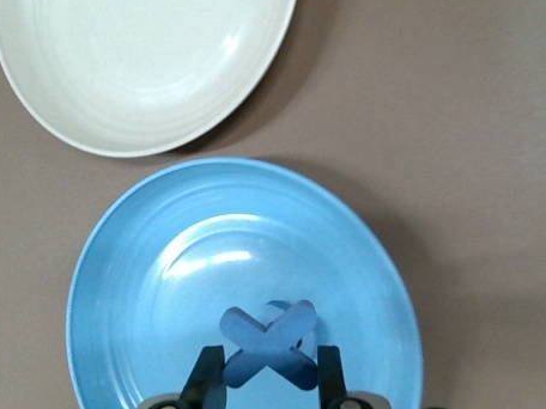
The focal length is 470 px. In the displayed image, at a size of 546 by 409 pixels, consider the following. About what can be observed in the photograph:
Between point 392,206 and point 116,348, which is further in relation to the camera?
point 116,348

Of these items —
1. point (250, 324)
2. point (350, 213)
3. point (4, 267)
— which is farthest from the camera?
point (4, 267)

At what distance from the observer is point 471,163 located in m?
0.215

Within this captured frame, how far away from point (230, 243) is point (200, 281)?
2.9 centimetres

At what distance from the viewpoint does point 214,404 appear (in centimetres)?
14.3

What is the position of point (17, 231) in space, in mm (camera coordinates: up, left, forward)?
(-18, 171, 320)

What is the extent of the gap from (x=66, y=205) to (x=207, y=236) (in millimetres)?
107

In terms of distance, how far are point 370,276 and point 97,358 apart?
0.558 feet

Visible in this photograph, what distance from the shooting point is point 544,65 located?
0.202m

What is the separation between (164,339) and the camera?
27.5cm

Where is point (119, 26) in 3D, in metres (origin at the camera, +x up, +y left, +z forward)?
(0.107, 0.092, 0.282)

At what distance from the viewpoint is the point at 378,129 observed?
23.0 centimetres

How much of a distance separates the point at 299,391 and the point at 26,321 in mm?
196

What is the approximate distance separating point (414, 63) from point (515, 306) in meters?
0.126

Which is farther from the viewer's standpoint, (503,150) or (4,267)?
(4,267)

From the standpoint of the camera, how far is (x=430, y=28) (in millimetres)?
220

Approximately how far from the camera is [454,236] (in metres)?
0.219

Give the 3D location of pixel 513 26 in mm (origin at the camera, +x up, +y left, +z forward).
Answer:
(83, -111, 207)

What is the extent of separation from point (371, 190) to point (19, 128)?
238 mm

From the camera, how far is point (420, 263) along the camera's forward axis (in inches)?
8.87

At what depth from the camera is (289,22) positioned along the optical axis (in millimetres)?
223

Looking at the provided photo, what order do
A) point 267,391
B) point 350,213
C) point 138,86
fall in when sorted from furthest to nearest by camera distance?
1. point 138,86
2. point 267,391
3. point 350,213

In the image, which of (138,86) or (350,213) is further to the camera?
(138,86)
